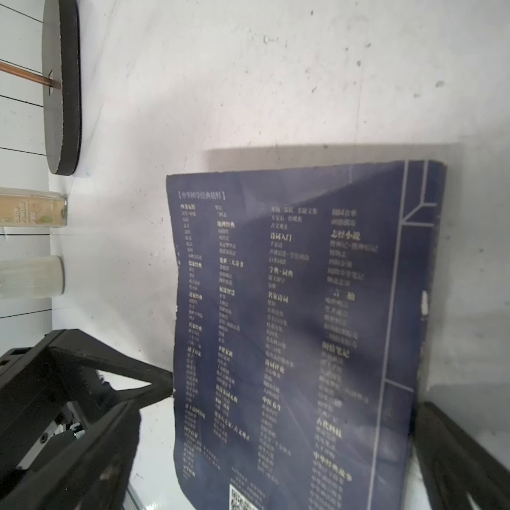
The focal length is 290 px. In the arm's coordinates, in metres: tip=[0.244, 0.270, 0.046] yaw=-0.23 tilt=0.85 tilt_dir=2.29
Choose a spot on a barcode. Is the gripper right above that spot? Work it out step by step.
Barcode: pixel (235, 493)
Where the gripper would land: (306, 400)
Offset right in the image ~ -0.042 m
Offset up in the image ~ -0.057 m
Image right, in the arm's axes = (cos(yaw), sin(yaw)) = (cos(-0.23), sin(-0.23)) = (0.974, -0.228)
Image up, in the arm's axes = (-sin(yaw), cos(yaw)) = (0.228, 0.974)
Move = offset right * image right + offset up * image up = -0.042 * (0.974, -0.228) + (-0.057) * (0.228, 0.974) = (-0.054, -0.046) m
Goal = tip + move = (0.244, 0.270) + (-0.054, -0.046) = (0.190, 0.224) m
Length of the move = sqrt((-0.054)**2 + (-0.046)**2) = 0.071 m
Lined up (within 0.02 m)? 0.071 >= 0.02, so no
